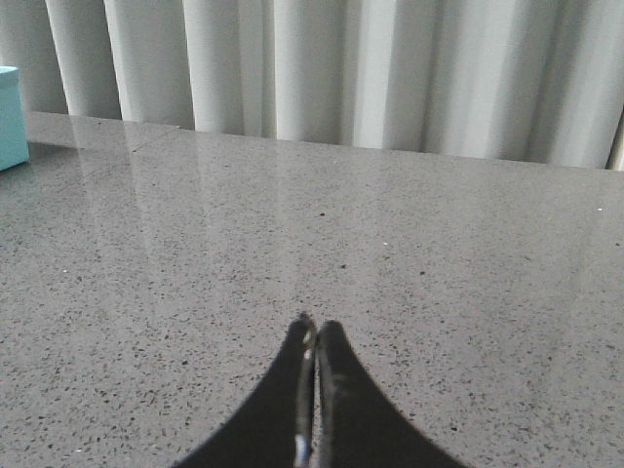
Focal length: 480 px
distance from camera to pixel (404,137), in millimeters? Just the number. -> 627
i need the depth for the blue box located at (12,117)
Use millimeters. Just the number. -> 526
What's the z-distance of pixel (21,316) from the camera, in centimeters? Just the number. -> 30.9
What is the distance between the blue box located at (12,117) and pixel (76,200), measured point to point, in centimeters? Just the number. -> 14.9
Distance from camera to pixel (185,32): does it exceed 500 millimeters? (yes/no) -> Yes
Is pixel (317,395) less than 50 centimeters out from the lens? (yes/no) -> Yes
